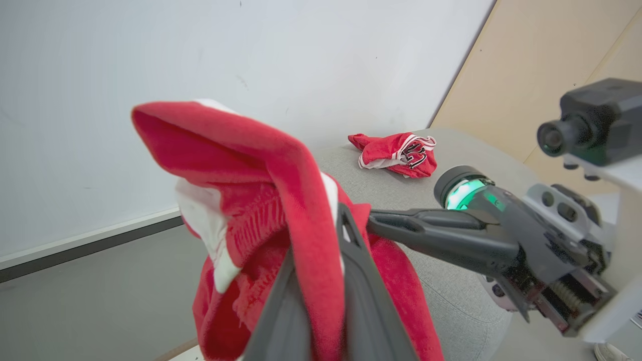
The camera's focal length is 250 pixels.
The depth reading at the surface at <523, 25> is 1190 millimetres.
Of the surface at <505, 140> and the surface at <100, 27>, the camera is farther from the surface at <505, 140>.
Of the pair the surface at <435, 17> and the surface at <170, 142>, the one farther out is the surface at <435, 17>.
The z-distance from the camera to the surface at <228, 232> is 109 millimetres.
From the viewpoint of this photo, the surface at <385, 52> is 946 millimetres away.
